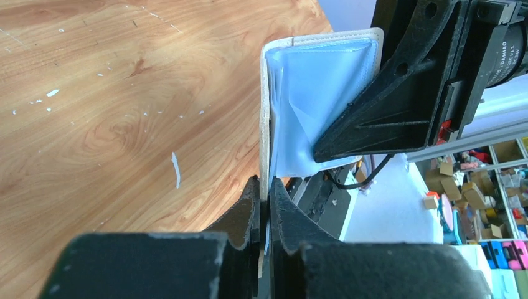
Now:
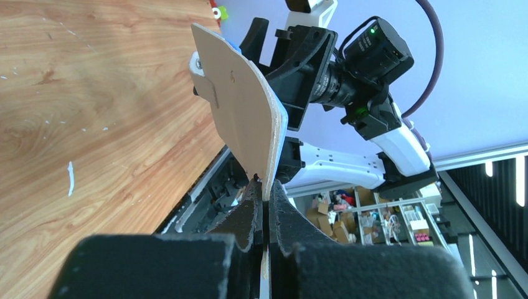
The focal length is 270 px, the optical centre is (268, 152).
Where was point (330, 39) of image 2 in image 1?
moved
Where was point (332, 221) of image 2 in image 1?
[459, 183]
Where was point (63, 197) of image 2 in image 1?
[172, 190]
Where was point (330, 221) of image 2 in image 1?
[458, 183]
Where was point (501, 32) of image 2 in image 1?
out of view
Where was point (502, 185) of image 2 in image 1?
out of view
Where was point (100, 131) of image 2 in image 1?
[197, 115]
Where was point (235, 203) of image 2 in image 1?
[350, 176]
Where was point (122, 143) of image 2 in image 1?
[220, 125]
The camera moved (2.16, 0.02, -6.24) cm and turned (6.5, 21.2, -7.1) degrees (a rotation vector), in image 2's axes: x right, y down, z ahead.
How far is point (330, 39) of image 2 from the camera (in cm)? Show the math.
In image 1: it moved, so can't triangulate
Estimated depth ≈ 25.1 cm
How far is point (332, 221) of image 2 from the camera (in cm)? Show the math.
In image 1: (459, 183)
Lens distortion: small
Without the rotation = (459, 183) rotated by (-6.5, -21.2, 7.1) degrees = (332, 222)
Shift in y = 222 - 221 = 1 px, too small to triangulate
Estimated depth ≈ 450.1 cm
